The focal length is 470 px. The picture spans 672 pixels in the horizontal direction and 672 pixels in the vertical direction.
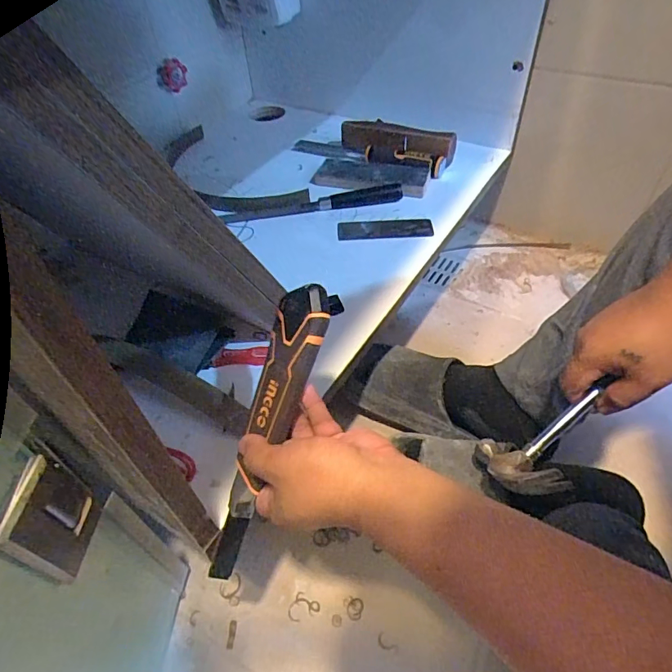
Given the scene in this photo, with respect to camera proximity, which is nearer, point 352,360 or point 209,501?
point 209,501

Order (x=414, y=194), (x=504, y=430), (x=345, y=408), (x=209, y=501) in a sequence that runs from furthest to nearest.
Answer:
1. (x=414, y=194)
2. (x=345, y=408)
3. (x=504, y=430)
4. (x=209, y=501)

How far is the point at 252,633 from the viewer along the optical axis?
0.486 m

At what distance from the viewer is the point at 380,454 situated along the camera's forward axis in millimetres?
314

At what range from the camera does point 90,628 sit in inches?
19.55

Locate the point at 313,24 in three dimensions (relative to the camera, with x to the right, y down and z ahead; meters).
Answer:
(-0.042, -0.584, 0.876)

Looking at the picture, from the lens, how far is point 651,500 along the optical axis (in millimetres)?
559

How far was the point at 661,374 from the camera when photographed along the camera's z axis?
371 mm

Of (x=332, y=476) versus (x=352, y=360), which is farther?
(x=352, y=360)

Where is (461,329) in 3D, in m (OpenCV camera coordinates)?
(0.204, -0.010, 0.759)

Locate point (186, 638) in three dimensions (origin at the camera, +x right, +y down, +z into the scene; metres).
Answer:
(-0.155, 0.314, 0.485)

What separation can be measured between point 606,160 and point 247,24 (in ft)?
2.284

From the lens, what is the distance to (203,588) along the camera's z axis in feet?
1.685

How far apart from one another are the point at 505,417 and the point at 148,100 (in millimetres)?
825

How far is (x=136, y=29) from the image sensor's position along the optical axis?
75.1 centimetres

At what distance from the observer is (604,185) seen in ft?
2.732

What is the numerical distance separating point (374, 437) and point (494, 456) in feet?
0.577

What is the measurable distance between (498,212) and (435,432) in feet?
1.685

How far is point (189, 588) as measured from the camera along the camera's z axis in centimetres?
51.3

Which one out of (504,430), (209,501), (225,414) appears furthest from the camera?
(504,430)

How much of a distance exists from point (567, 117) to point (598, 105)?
48 mm

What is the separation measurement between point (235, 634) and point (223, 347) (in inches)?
11.87
